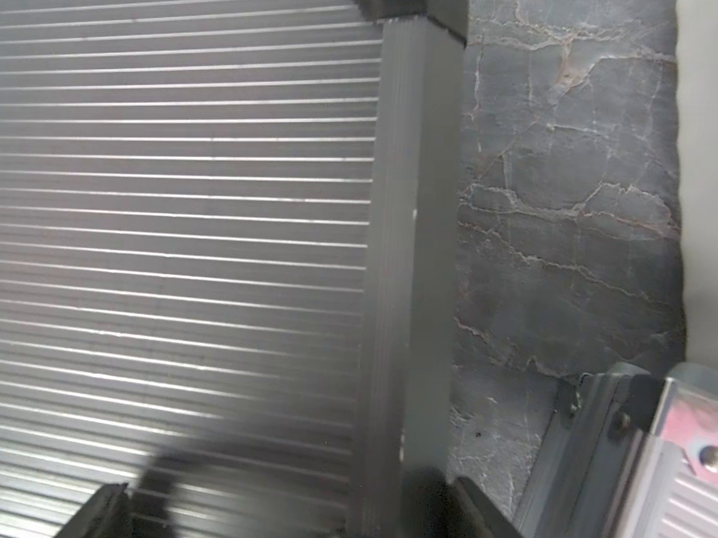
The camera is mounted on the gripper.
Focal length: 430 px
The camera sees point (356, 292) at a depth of 0.092 metres.
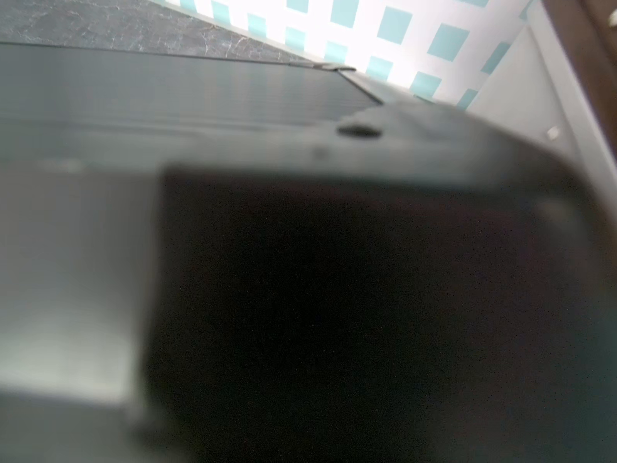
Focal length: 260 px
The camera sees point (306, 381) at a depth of 0.037 metres.
